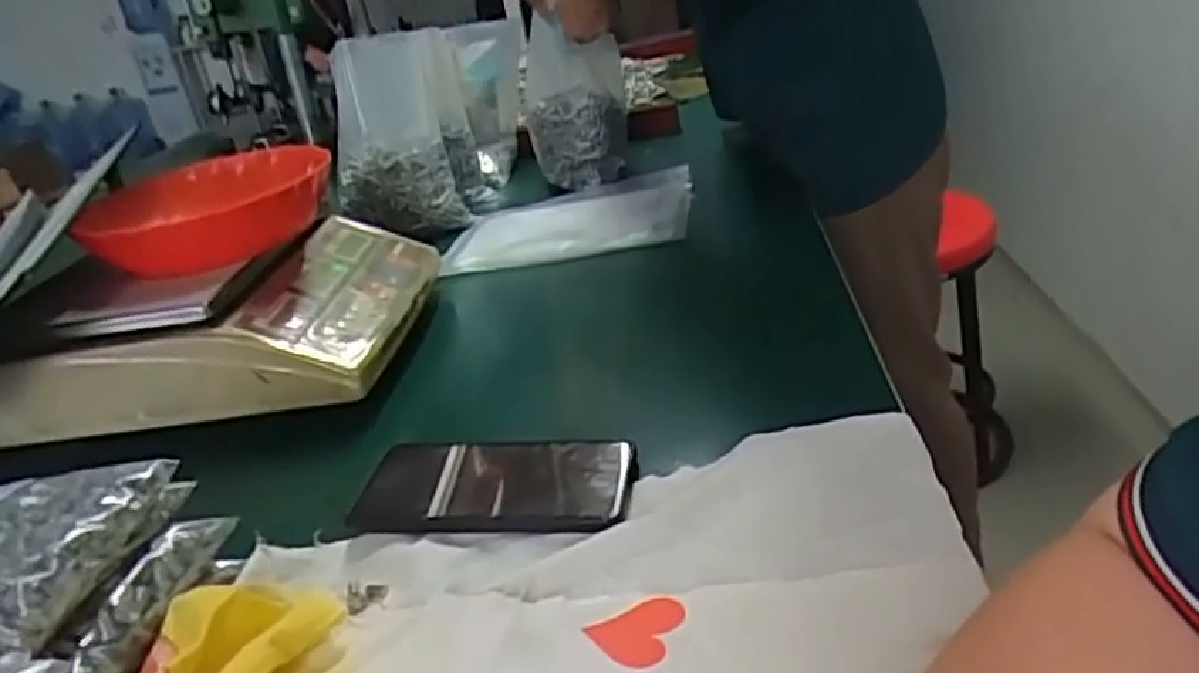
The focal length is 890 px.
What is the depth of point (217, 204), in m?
0.732
